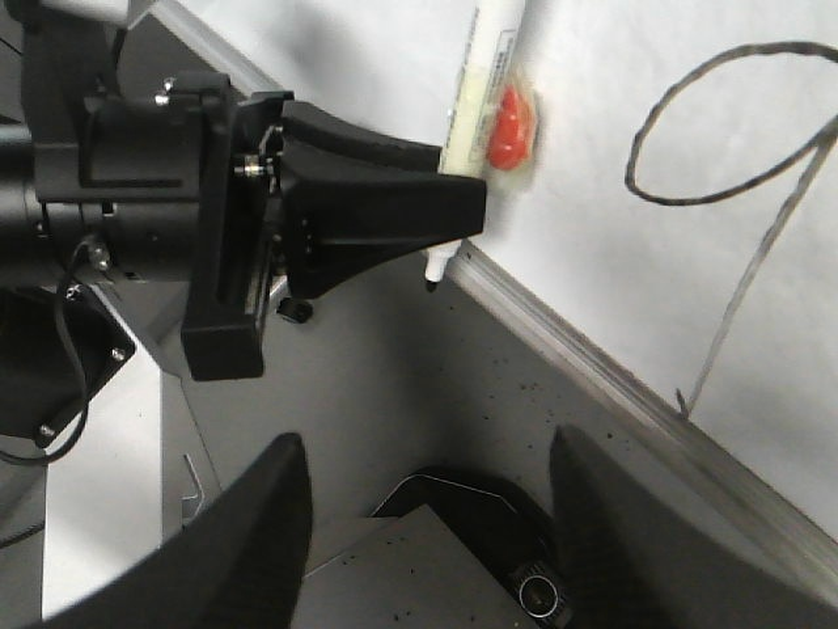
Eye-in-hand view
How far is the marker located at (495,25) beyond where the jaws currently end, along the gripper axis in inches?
4.9

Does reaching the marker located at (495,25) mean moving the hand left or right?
right

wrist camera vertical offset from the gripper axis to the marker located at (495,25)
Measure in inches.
up: 3.2

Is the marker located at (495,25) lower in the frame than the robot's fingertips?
no

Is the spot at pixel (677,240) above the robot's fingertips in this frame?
yes

